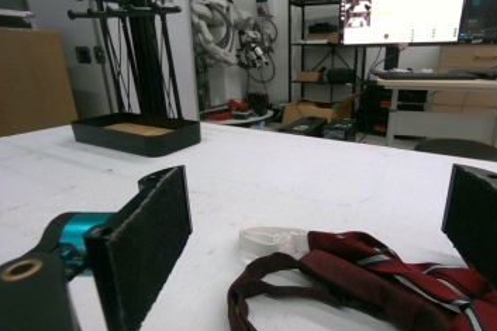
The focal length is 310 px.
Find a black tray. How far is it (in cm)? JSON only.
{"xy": [135, 137], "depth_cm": 40.7}
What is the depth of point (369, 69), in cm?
299.6
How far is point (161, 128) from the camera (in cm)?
51.5
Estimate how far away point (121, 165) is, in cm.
38.3
